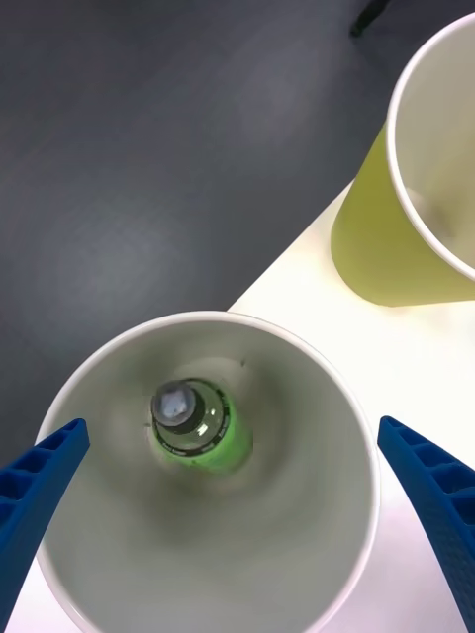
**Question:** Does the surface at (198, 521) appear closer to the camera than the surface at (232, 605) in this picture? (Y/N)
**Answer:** N.

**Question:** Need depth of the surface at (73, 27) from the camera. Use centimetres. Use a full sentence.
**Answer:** The range from the camera to the surface at (73, 27) is 133.3 cm.

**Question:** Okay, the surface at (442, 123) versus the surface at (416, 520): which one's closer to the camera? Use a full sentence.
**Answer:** In this photo, of the surface at (442, 123) and the surface at (416, 520), the one closer to the camera is the surface at (442, 123).

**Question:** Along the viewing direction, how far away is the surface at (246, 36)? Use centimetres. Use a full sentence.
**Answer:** From the viewpoint of this photo, the surface at (246, 36) is 134.5 cm away.

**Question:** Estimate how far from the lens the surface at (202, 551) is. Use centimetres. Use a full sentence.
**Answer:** The camera's distance to the surface at (202, 551) comes out to 32.2 cm.

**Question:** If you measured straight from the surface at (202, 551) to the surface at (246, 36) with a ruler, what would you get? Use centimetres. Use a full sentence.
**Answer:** As the crow flies, the surface at (202, 551) to the surface at (246, 36) is 156.4 cm.

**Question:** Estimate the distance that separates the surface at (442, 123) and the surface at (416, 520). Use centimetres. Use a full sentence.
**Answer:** The distance from the surface at (442, 123) to the surface at (416, 520) is 43.2 cm.

